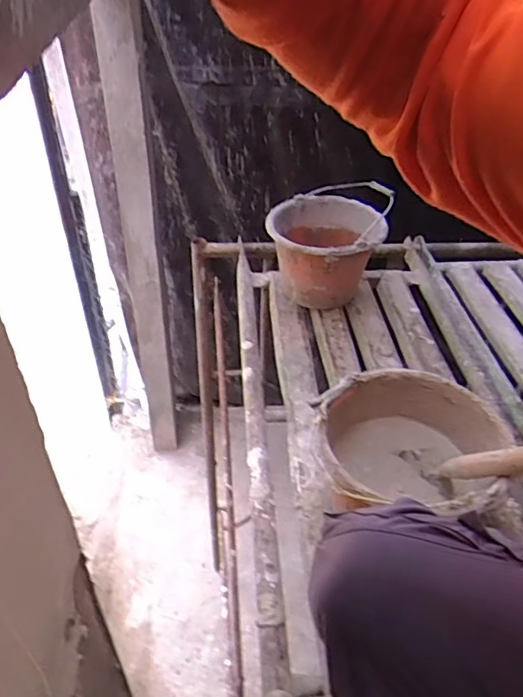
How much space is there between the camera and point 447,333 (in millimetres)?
1272

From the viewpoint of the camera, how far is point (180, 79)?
2.383 metres

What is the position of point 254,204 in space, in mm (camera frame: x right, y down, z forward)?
(-37, -728, 2679)

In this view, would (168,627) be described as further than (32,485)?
Yes

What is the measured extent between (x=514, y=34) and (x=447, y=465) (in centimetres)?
63.0

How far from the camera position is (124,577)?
2.643 metres

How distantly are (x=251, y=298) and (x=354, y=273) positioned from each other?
0.265 meters

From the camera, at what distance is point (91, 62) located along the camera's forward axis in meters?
2.344

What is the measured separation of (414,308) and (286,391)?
17.49 inches

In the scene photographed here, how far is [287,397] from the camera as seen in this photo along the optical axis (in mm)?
1079

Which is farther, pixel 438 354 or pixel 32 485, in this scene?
pixel 438 354

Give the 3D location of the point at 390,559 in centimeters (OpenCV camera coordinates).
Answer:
(10.1, 16.6, 42.1)

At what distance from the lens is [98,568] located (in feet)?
8.714

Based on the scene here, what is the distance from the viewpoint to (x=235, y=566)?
1.453 meters

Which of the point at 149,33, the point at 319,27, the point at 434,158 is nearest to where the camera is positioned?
the point at 319,27

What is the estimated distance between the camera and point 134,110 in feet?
6.297

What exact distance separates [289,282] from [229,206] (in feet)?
4.851

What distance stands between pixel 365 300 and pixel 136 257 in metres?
1.316

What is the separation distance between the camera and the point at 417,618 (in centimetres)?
40.1

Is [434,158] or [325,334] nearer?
[434,158]

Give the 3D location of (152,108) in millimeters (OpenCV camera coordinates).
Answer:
(-497, -1091, 2392)

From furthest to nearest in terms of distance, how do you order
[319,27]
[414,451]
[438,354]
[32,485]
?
[438,354], [414,451], [32,485], [319,27]

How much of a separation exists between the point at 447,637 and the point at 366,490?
29.5 cm
